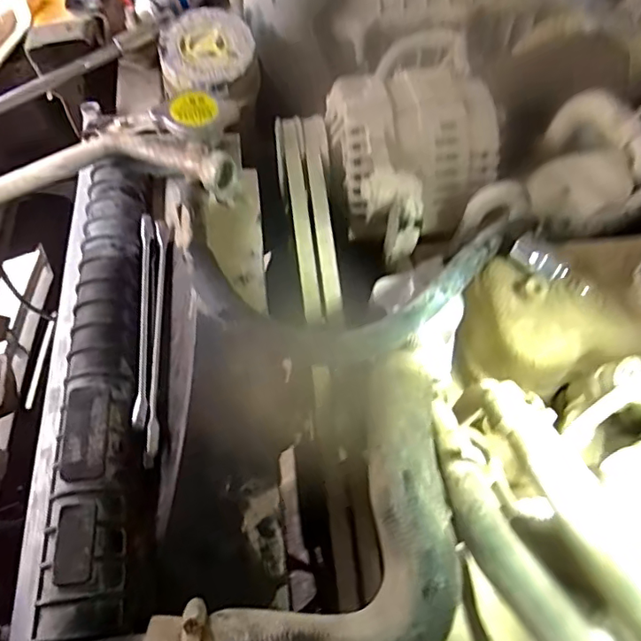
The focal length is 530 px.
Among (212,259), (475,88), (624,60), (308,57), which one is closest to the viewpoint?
(212,259)

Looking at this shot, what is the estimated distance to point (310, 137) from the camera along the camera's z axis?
0.438 meters

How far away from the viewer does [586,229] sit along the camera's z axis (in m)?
0.435

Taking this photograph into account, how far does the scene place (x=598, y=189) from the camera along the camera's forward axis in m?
0.437

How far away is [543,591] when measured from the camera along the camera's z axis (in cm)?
26.4

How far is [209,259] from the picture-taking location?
1.074ft

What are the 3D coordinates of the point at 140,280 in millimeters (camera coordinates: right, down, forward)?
(-125, -28, 369)

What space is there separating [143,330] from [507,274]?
258 millimetres

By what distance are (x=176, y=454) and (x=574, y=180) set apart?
38.0 centimetres

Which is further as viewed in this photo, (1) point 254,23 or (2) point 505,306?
(1) point 254,23

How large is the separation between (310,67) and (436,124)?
0.246 m

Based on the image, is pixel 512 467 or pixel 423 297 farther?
pixel 512 467

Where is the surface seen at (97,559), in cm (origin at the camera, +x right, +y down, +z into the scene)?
(-11.7, 12.6, 28.0)

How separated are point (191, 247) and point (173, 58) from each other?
0.837 ft

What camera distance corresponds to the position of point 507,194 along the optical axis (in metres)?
0.404

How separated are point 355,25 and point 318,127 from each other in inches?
8.14

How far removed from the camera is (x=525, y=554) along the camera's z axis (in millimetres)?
274

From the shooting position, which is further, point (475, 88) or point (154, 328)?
point (475, 88)

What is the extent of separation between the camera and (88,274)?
361 mm

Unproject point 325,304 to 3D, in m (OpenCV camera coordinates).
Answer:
(0.004, -0.012, 0.401)

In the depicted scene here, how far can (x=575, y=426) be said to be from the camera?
1.063 ft

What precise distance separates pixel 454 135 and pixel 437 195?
0.047 metres

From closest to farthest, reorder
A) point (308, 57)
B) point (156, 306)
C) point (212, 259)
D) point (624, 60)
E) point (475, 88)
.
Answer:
1. point (212, 259)
2. point (156, 306)
3. point (475, 88)
4. point (624, 60)
5. point (308, 57)
